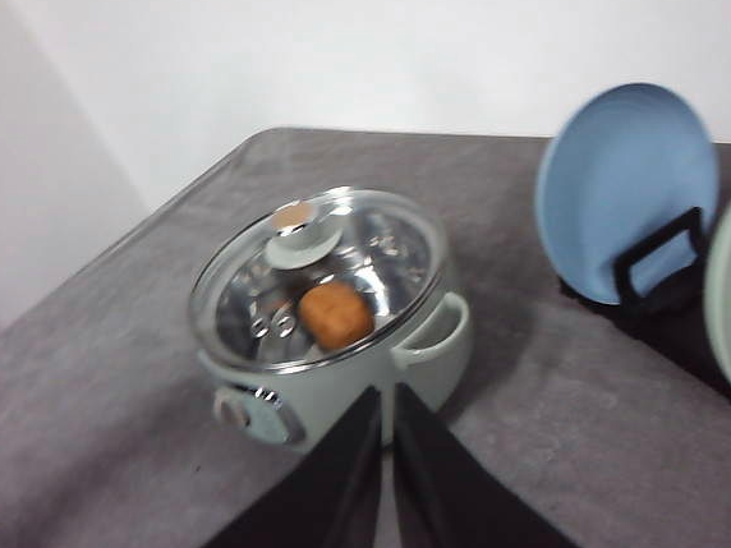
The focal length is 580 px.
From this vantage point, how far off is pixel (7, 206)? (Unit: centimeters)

142.3 centimeters

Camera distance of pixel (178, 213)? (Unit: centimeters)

98.6 centimeters

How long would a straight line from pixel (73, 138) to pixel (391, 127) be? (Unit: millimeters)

924 millimeters

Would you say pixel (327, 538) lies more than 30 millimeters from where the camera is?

yes

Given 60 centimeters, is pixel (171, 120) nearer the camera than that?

no

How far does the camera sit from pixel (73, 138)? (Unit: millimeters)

1483 millimeters

